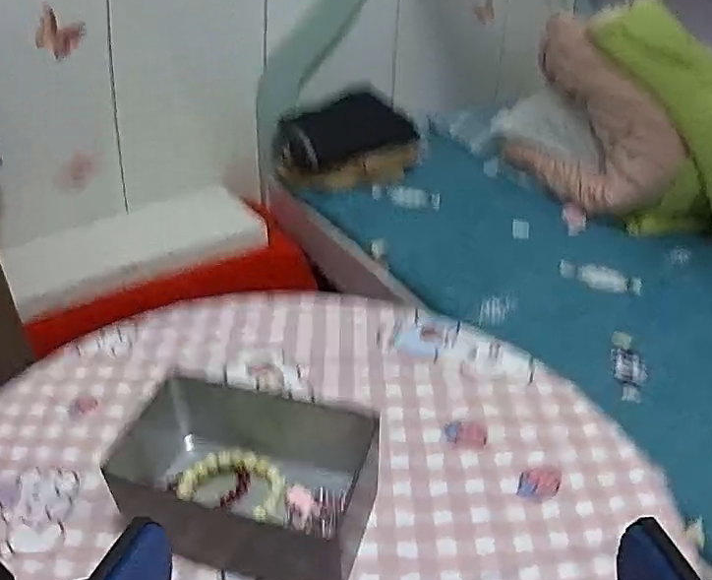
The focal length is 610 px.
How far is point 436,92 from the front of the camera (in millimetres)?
1774

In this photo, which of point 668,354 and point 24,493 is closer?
point 24,493

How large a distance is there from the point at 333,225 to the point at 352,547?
106.5cm

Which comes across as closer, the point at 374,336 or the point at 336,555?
the point at 336,555

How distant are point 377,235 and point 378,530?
94.0 centimetres

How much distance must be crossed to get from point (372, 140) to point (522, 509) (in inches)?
46.73

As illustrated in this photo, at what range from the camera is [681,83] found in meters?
1.22

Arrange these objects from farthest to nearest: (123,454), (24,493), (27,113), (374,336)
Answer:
(27,113), (374,336), (24,493), (123,454)

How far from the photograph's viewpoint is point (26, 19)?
1130mm

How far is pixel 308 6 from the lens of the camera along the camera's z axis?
4.793ft

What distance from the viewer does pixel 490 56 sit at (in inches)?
70.86

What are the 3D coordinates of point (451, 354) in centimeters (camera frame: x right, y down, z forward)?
(7.9, 5.2, 49.8)

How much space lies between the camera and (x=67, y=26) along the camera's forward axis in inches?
46.85

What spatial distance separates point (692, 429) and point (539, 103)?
0.99m

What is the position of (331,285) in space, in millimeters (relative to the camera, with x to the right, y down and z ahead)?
(-59, -12, 1481)

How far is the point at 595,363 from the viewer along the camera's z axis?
0.92 m

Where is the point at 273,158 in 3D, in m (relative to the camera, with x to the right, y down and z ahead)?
(-0.213, -0.343, 1.547)

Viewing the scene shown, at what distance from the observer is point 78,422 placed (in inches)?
16.75

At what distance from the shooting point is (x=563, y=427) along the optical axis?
422 mm

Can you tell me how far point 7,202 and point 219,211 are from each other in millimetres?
540

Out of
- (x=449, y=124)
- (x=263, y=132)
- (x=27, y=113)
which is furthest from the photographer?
(x=449, y=124)

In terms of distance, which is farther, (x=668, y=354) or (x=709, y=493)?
(x=668, y=354)

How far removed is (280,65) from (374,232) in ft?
1.86
